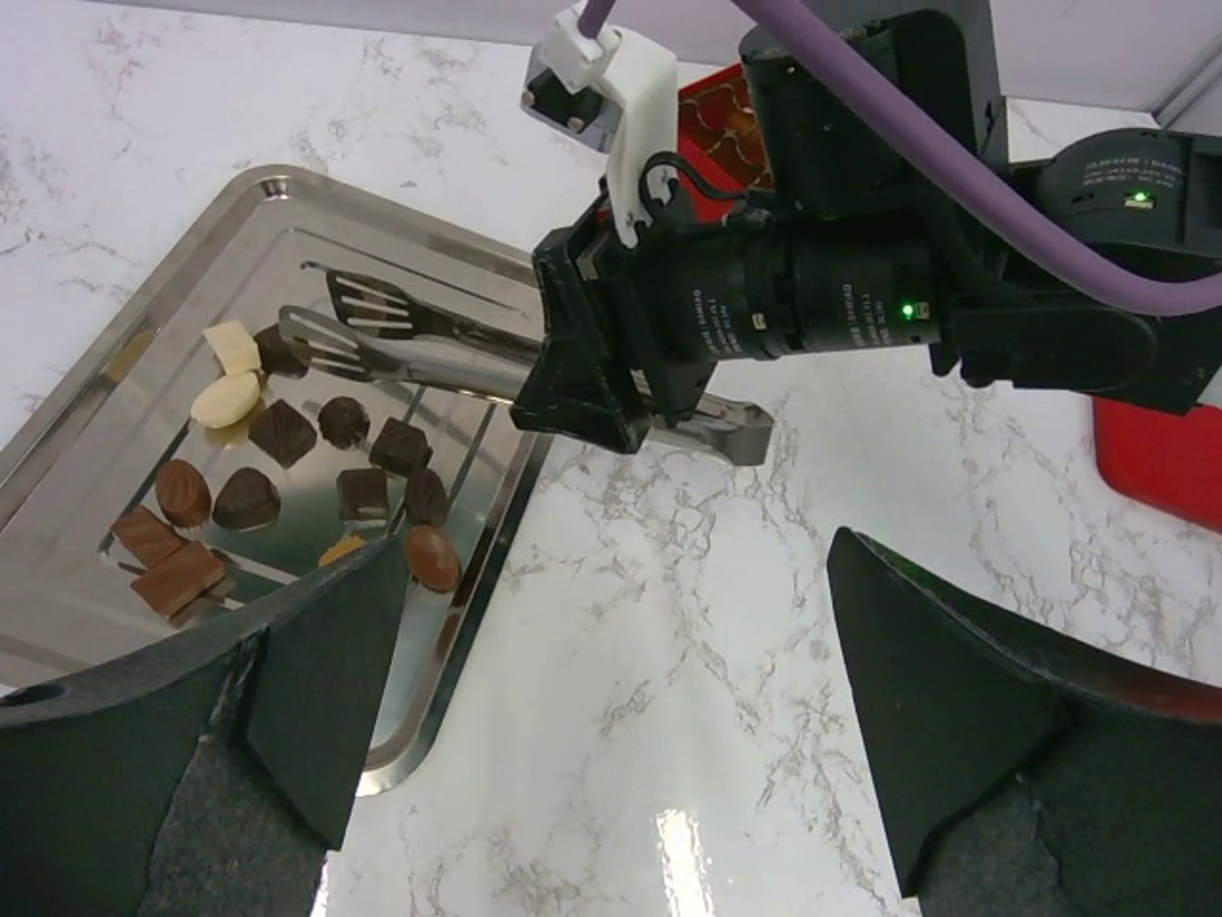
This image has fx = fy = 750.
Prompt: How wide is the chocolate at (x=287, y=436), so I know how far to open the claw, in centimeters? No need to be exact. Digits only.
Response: 3

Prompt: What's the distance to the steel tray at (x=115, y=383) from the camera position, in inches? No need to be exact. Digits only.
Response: 16

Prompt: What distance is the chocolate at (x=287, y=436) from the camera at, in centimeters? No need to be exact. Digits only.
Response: 41

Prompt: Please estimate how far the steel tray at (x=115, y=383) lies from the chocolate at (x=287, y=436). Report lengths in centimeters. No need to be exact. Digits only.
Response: 11

